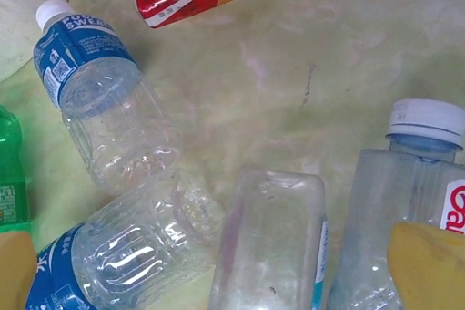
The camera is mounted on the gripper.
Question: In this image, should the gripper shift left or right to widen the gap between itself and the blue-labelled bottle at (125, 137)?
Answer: right

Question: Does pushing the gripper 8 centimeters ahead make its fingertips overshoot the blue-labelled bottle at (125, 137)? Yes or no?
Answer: No

